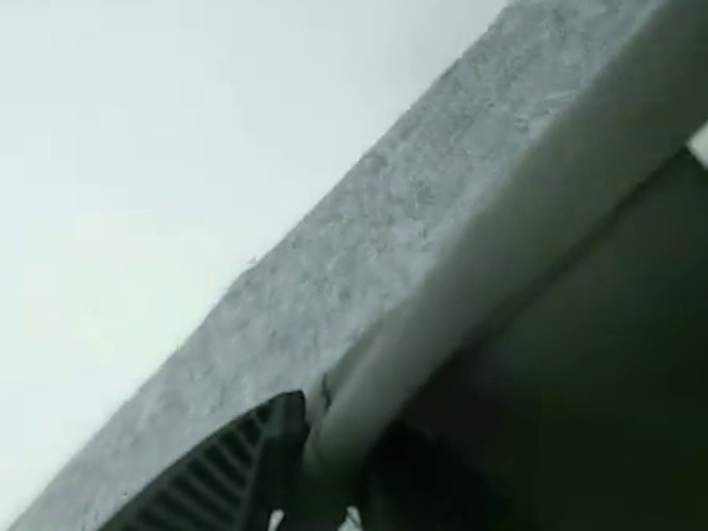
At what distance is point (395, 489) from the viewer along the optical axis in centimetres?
10.8

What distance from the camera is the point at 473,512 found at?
100 millimetres

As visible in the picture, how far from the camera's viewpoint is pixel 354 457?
0.122 meters

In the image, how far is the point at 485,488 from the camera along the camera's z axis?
0.347 feet

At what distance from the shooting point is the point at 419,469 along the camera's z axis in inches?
4.44

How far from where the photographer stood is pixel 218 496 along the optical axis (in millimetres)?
103

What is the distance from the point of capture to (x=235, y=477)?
0.108m

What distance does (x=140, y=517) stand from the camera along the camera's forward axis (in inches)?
3.83
